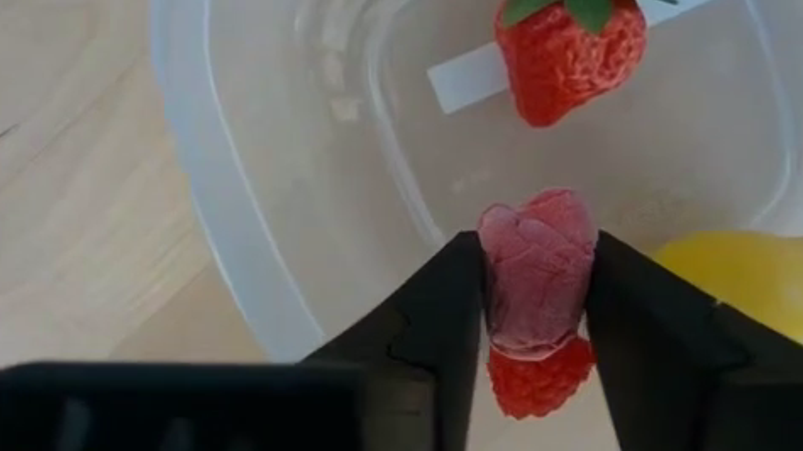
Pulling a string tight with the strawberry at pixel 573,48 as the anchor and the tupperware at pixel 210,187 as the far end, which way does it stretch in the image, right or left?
Left.
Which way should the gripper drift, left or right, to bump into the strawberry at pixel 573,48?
Right.
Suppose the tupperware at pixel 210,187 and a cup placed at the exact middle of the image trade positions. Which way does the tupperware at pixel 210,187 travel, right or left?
Right.
